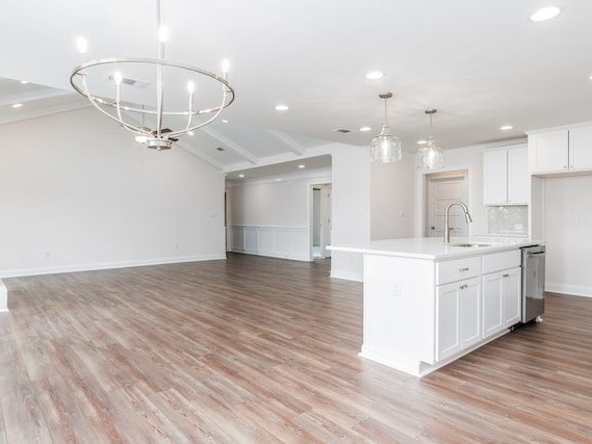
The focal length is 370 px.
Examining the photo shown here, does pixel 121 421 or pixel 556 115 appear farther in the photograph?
pixel 556 115

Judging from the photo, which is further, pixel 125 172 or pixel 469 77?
pixel 125 172

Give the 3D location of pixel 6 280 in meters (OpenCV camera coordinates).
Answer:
(-5.24, 1.06, 6.66)

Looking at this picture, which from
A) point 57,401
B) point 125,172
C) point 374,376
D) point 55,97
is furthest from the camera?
point 125,172

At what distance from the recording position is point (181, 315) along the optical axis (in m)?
4.44

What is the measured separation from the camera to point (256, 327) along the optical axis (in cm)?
401

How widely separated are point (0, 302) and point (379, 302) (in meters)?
4.54

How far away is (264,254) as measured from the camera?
1106cm

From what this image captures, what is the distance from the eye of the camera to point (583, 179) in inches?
217

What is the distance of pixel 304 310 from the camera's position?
186 inches

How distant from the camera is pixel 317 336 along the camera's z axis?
3699 mm

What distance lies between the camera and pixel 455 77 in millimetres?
3332

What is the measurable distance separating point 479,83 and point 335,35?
171 centimetres

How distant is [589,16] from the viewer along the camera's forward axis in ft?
7.63

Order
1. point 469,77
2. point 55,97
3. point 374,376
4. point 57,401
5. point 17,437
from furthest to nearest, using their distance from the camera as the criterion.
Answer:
point 55,97 > point 469,77 > point 374,376 > point 57,401 > point 17,437

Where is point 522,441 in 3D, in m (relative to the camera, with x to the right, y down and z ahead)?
(1.18, 1.15, 1.98)

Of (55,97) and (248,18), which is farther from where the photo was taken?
(55,97)

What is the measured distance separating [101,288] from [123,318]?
6.84ft

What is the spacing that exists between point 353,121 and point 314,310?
246 centimetres

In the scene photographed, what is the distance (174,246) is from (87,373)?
266 inches

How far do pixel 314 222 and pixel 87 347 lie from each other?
8.64 m

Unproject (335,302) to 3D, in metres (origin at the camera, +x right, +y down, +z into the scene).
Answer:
(0.54, 1.11, 5.18)

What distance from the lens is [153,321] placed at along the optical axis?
13.6ft
